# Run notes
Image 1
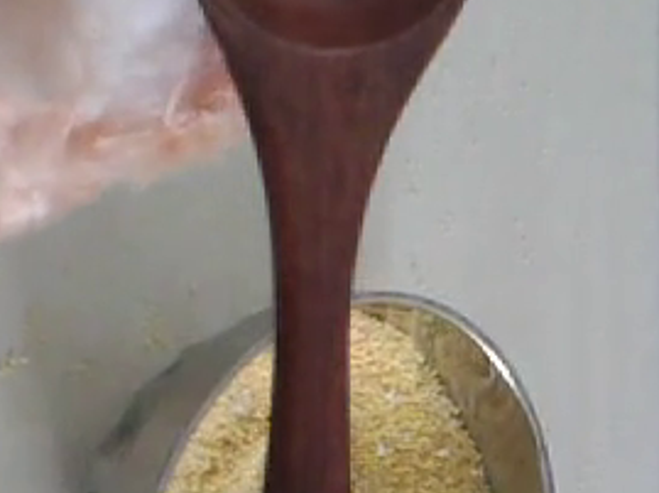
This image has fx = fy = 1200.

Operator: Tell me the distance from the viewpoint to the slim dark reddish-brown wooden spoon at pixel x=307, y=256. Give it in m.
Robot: 0.114
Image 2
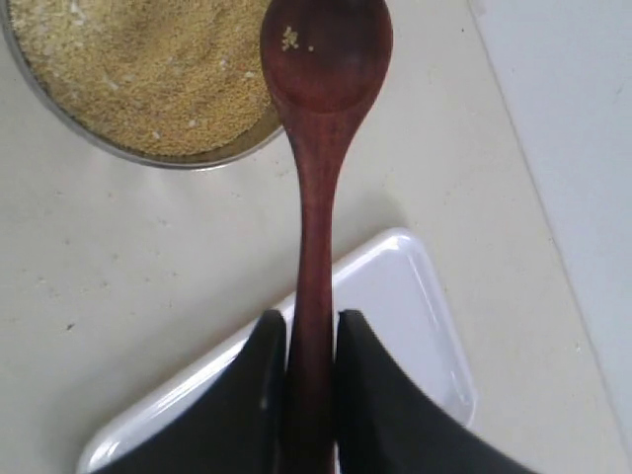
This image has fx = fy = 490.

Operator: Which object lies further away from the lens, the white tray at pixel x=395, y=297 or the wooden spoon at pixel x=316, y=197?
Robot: white tray
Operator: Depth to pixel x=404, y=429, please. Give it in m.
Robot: 0.071
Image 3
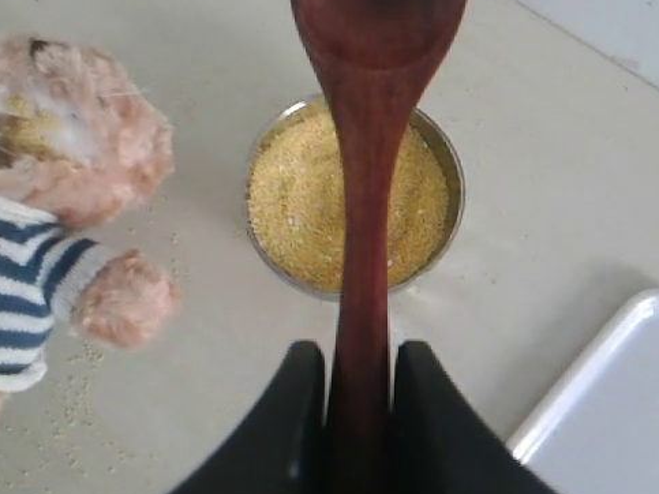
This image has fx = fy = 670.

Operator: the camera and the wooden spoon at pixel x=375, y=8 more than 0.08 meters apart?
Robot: yes
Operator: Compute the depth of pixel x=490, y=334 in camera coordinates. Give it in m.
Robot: 0.440
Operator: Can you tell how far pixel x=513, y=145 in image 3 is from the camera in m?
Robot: 0.479
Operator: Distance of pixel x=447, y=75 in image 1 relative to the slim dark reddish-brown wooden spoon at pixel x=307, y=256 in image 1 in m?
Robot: 0.281
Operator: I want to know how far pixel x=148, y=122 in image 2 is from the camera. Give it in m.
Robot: 0.223
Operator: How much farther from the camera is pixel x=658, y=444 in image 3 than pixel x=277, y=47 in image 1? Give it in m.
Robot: 0.296
